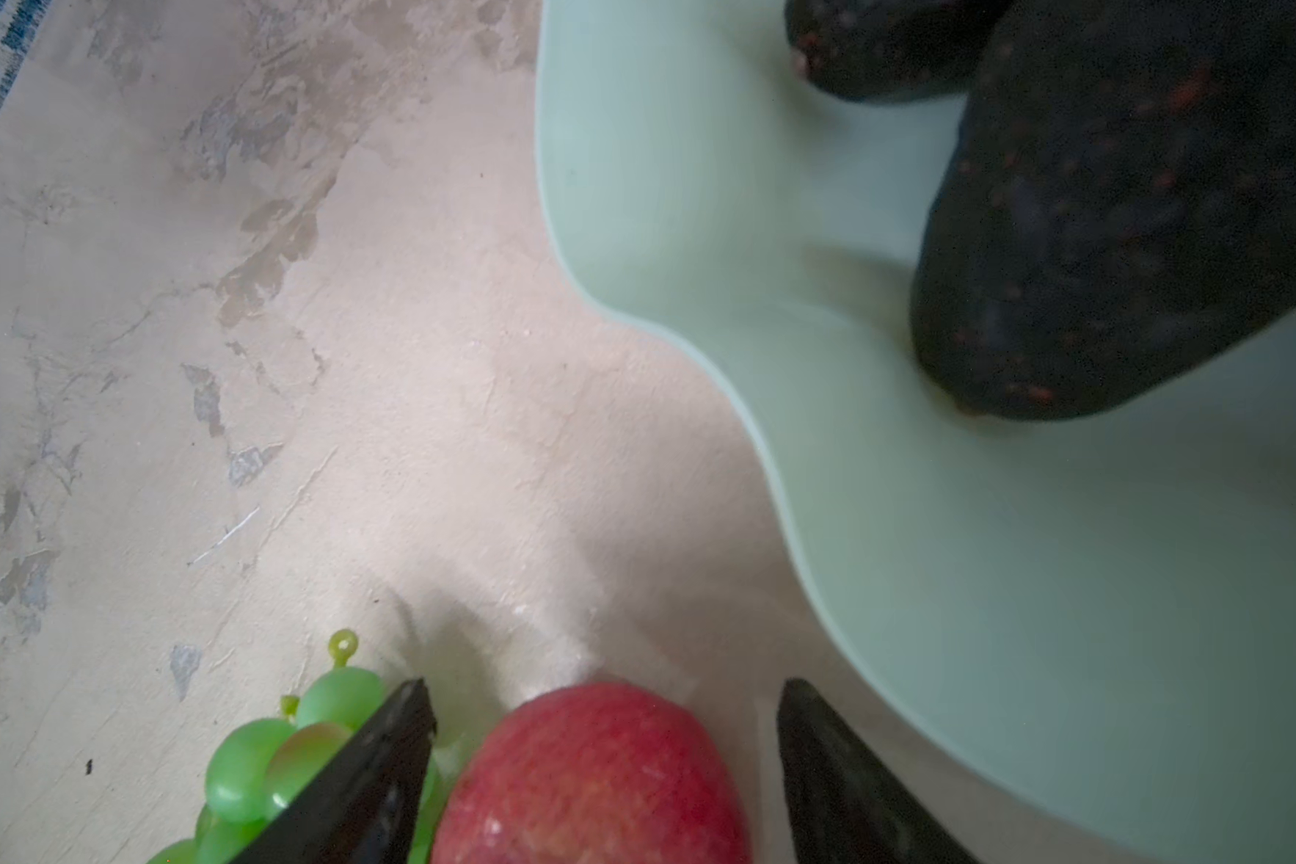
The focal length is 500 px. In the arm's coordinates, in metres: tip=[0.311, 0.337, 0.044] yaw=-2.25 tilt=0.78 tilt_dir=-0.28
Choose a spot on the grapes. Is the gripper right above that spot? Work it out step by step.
Grapes: at (258, 759)
Going straight down, the gripper lands at: (598, 716)
Error right in the image: about -0.075 m
Error up in the image: about -0.012 m
Image right, in the arm's axes = (cos(yaw), sin(yaw)) = (cos(-2.25), sin(-2.25)) = (-0.628, -0.778)
Image up, in the arm's axes = (-sin(yaw), cos(yaw)) = (0.778, -0.628)
Move = error right * image right + error up * image up = -0.075 * (-0.628, -0.778) + (-0.012) * (0.778, -0.628) = (0.038, 0.066) m
New position = tip + move = (0.311, 0.337) + (0.038, 0.066) = (0.349, 0.403) m
Length of the move = sqrt(0.038^2 + 0.066^2) = 0.076 m
Lined up (within 0.02 m)? 0.076 >= 0.02, so no
